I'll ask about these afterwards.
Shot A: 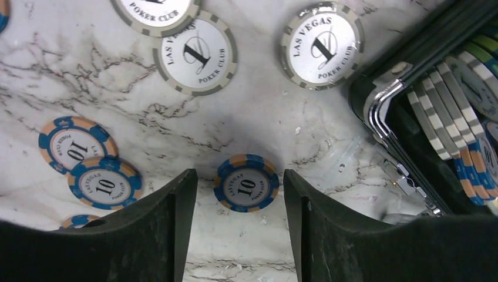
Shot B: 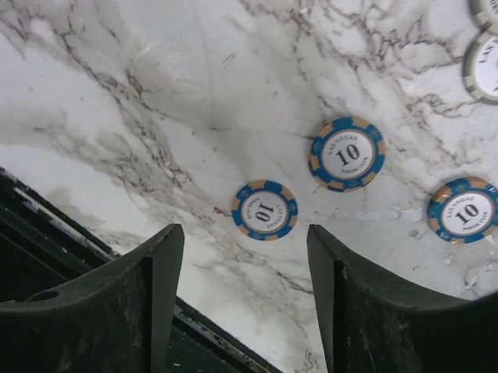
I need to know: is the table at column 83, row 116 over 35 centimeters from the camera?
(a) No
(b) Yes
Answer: (a) No
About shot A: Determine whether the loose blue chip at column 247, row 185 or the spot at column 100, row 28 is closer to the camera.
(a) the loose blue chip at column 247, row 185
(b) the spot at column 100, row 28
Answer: (b) the spot at column 100, row 28
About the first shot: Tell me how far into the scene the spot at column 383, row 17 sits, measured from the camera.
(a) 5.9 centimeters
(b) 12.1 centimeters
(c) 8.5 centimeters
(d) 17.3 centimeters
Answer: (b) 12.1 centimeters
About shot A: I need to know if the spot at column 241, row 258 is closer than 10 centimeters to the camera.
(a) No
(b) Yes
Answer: (a) No
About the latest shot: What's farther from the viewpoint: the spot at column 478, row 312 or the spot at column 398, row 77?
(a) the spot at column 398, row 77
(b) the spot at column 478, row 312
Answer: (a) the spot at column 398, row 77
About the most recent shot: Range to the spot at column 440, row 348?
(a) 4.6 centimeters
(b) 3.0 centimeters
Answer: (a) 4.6 centimeters
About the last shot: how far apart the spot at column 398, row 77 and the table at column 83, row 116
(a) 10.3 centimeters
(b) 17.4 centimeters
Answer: (b) 17.4 centimeters
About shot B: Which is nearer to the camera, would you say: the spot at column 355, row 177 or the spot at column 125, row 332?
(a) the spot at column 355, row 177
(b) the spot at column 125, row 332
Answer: (b) the spot at column 125, row 332
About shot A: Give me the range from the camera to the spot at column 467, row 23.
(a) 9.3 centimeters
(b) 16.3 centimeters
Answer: (a) 9.3 centimeters
